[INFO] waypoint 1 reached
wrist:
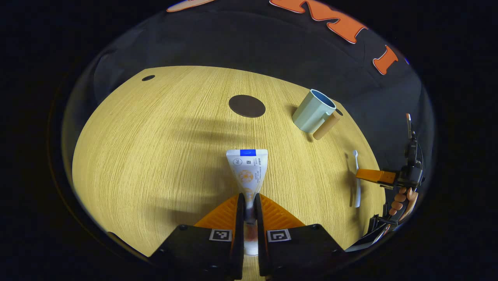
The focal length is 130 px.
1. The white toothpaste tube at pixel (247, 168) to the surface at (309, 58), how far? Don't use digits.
Fifty-seven centimetres
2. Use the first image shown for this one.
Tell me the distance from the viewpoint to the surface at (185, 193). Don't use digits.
Fifteen centimetres
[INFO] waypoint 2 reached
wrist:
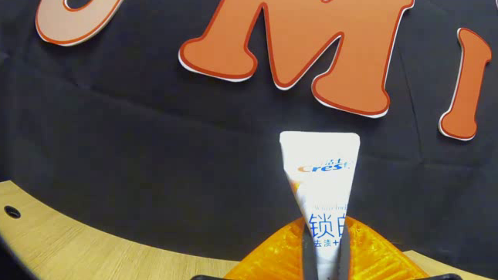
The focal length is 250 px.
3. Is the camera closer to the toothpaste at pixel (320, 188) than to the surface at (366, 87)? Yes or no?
Yes
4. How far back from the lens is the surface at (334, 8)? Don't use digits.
Thirty-six centimetres
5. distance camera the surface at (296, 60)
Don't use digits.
Thirty-nine centimetres
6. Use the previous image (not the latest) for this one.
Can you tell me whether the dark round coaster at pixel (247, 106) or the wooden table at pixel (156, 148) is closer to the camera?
The wooden table
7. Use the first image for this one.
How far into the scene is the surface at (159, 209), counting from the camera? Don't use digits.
Twelve centimetres
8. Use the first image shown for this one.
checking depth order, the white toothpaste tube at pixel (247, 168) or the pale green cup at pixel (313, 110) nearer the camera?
The white toothpaste tube
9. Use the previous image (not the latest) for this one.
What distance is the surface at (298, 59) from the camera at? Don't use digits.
Forty centimetres
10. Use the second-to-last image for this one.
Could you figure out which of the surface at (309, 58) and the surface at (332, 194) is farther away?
The surface at (309, 58)
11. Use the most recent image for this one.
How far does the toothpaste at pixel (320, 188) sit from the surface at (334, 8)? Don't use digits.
Forty centimetres
